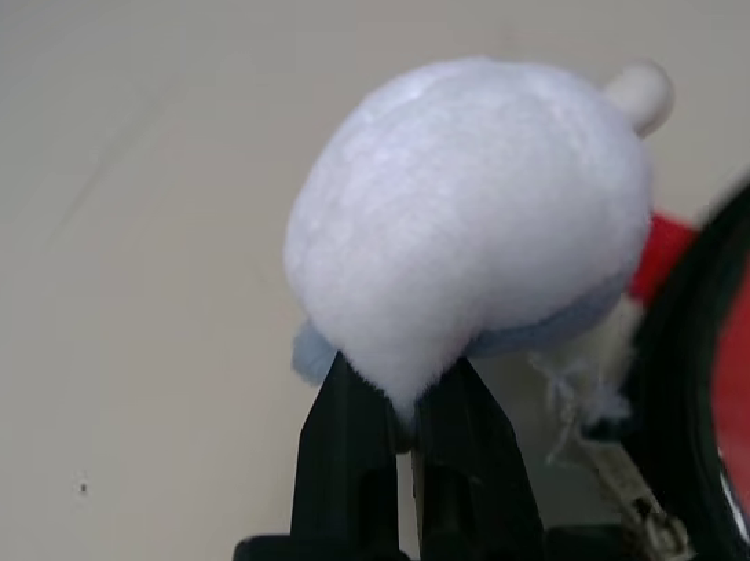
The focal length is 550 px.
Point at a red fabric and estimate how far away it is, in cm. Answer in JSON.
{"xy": [673, 235], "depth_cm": 16.3}
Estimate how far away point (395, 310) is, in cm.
9.2
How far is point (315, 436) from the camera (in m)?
0.090
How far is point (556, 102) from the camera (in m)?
0.095
